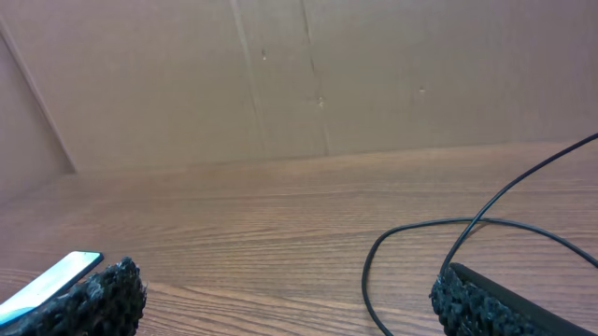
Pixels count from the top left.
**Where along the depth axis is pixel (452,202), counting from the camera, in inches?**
Approx. 17 in.

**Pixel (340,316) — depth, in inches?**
Approx. 12 in.

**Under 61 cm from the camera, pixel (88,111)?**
No.

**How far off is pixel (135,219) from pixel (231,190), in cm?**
Approx. 19 cm.

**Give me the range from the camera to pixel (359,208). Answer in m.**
Approx. 0.45 m.

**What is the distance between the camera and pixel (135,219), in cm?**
Approx. 57 cm.

